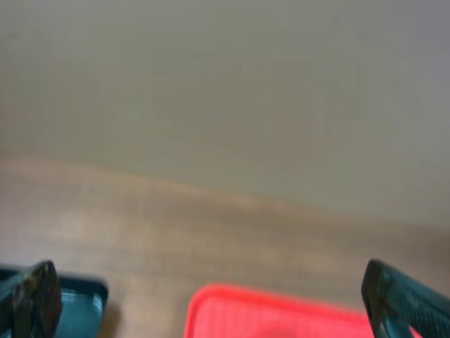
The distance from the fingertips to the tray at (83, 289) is 0.375 m.
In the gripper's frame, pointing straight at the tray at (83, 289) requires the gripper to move down.
